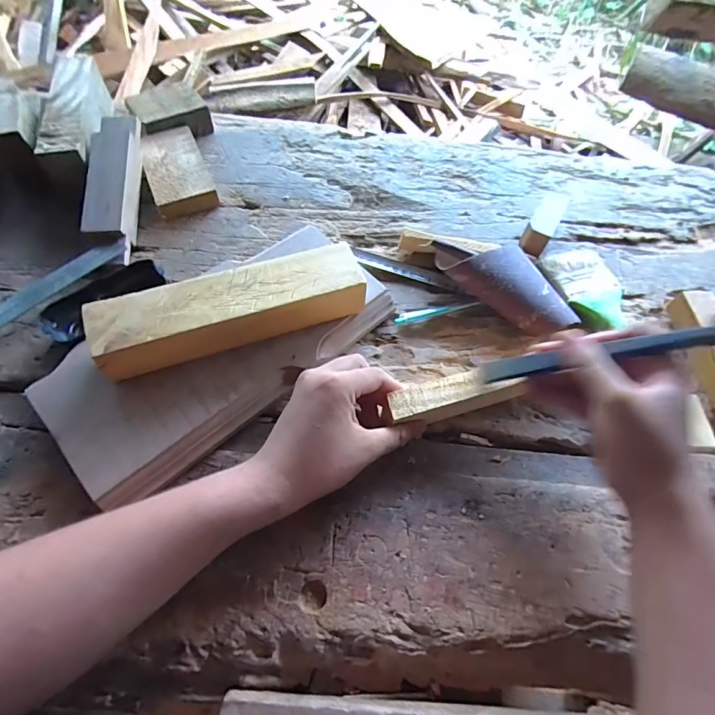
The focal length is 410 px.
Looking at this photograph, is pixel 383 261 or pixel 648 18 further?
pixel 648 18

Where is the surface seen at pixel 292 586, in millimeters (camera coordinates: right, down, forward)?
(-47, 164, 294)

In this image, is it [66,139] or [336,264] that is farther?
[66,139]

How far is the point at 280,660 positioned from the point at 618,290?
0.45 metres

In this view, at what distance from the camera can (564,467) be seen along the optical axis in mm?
355

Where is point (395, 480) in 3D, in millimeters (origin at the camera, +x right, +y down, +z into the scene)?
(32, 102, 340)

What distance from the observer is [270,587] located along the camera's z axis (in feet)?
0.96

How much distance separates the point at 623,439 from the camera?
0.28 meters

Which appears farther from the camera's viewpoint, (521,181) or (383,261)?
(521,181)

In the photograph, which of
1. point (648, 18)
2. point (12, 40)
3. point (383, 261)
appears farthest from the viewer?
point (12, 40)

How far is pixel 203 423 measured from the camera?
0.33m

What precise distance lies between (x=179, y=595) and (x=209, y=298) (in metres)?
0.22

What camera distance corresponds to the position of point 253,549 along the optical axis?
305 millimetres

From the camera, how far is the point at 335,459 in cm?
28.6

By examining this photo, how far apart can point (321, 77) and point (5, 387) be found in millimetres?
1246

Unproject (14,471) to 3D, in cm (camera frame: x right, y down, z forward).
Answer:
(-27.3, 9.1, 32.7)

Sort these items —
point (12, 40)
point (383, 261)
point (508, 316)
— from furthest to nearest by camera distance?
point (12, 40), point (383, 261), point (508, 316)

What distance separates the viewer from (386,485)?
1.106 ft

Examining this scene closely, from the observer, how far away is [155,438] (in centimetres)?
32.5

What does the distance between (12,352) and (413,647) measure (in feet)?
1.38

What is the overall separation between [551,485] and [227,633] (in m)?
0.27

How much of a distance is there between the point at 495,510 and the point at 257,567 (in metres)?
0.19

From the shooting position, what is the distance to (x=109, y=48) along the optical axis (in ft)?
4.20
